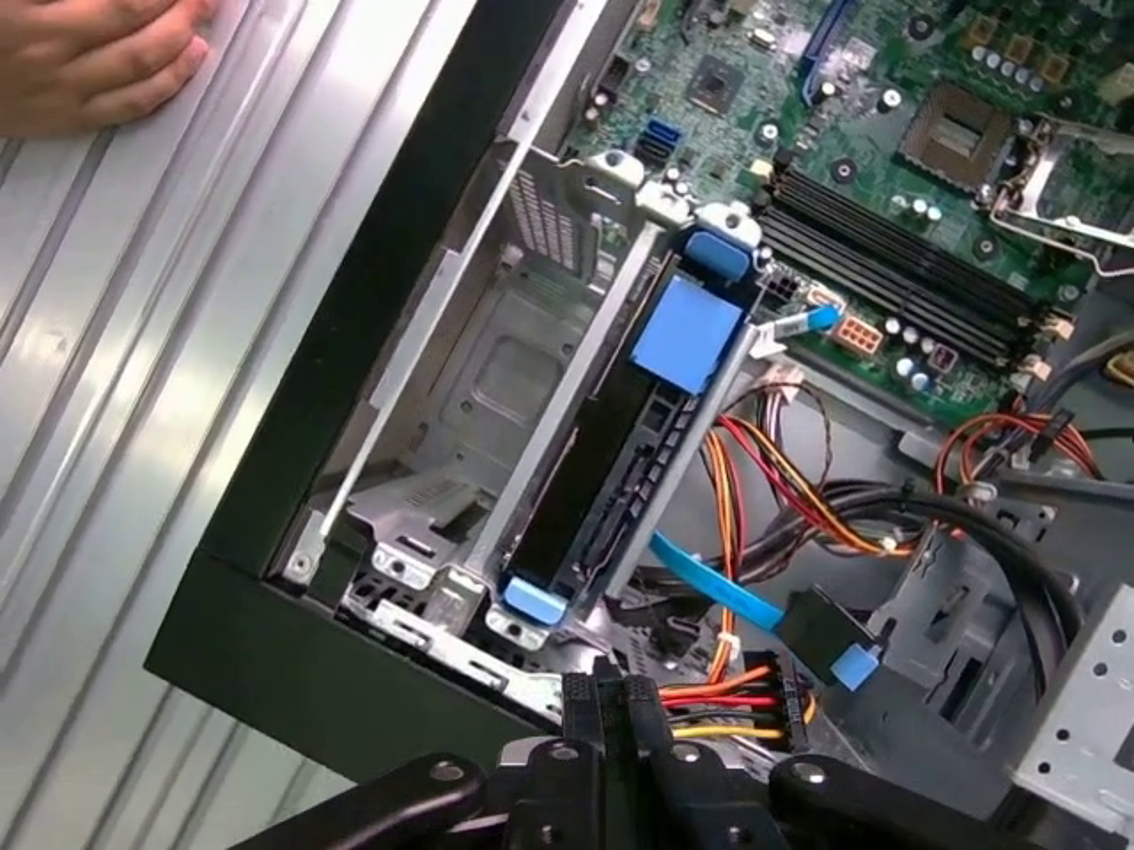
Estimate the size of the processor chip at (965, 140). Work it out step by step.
Physical span ≈ 4.2 cm
Edge pixels: (918, 115), (997, 158)
Apparent span = √((997 - 918)² + (158 - 115)²) = 90 px
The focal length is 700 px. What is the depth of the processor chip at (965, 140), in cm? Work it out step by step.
Depth = focal length · physical span / apparent span = 700 · 4.2 / 90 = 32.7 cm
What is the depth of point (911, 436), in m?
0.33
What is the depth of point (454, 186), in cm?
17.3
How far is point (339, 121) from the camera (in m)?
0.35
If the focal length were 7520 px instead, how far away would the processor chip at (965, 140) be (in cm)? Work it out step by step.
Depth = focal length · physical span / apparent span = 7520 · 4.2 / 90 = 350.9 cm
